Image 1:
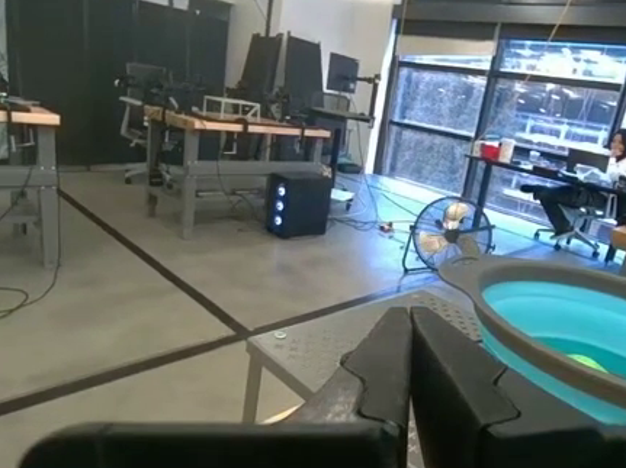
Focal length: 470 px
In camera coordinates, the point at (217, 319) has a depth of 2.43 m.
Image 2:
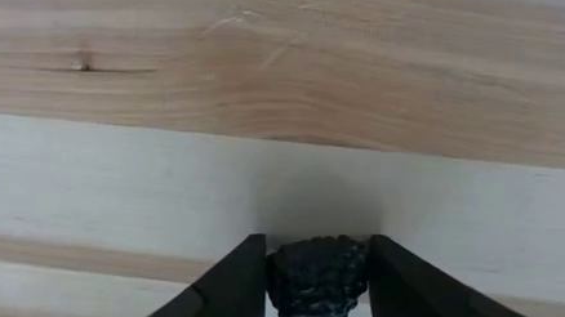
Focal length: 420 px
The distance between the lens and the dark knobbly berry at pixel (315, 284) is 0.10 m.
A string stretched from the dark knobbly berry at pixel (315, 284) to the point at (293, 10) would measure 0.06 m.
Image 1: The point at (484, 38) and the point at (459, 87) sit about 0.52 m from each other.
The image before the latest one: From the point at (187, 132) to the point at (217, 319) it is 1.50 m.
